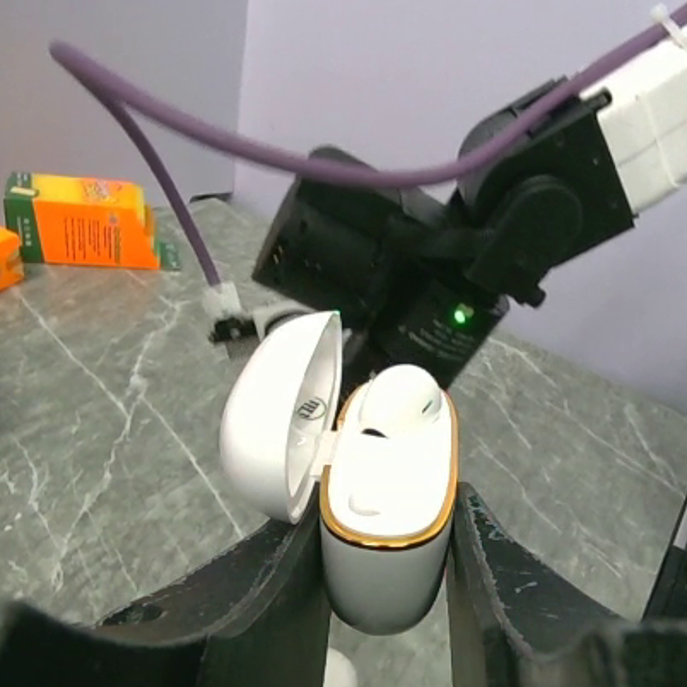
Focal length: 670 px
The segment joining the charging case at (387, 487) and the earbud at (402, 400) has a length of 2.1 cm.
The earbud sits 12.8 cm from the camera.
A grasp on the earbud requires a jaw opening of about 1.6 cm.
